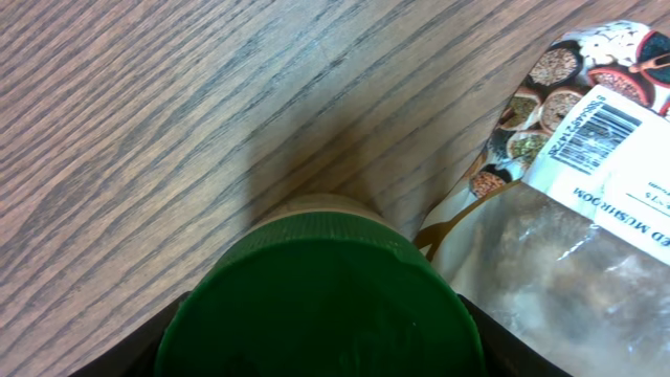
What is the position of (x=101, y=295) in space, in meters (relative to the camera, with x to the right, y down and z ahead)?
(-0.108, 0.051, 0.157)

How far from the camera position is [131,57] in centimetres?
13.3

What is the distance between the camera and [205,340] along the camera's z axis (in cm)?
6.6

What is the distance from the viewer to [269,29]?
13.0 centimetres

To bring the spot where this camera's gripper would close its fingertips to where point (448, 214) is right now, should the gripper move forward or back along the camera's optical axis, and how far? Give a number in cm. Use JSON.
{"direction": "forward", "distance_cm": 4.2}

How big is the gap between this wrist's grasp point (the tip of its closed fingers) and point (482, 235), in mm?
66

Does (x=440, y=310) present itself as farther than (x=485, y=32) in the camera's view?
No

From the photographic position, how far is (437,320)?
69 millimetres

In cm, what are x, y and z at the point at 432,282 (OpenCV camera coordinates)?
(2.0, 1.9, 6.8)

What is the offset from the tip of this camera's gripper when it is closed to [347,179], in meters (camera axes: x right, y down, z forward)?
(0.006, -0.038, 0.048)

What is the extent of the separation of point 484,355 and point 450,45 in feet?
0.354

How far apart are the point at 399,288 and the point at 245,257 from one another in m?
0.031

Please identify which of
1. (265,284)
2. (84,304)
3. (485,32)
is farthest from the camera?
(84,304)

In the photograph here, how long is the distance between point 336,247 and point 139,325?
50 millimetres

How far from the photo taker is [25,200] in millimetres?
147

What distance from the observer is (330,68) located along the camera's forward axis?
0.133m

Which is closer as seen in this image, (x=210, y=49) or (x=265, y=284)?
(x=265, y=284)

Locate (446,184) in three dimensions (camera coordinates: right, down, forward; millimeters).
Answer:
(48, -1, 142)

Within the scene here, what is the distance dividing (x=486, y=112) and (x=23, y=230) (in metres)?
0.206

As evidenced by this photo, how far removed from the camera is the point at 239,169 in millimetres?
143

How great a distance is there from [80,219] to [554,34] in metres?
0.210

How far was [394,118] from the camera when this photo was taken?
13.7 cm

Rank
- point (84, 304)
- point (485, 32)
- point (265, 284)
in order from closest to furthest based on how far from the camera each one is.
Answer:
point (265, 284), point (485, 32), point (84, 304)

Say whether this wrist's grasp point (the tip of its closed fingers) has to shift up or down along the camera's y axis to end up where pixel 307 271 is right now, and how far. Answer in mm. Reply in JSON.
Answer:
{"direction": "up", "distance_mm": 18}

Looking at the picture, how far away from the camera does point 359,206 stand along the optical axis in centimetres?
13.5

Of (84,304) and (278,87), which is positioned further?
(84,304)

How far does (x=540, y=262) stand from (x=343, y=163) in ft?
0.264
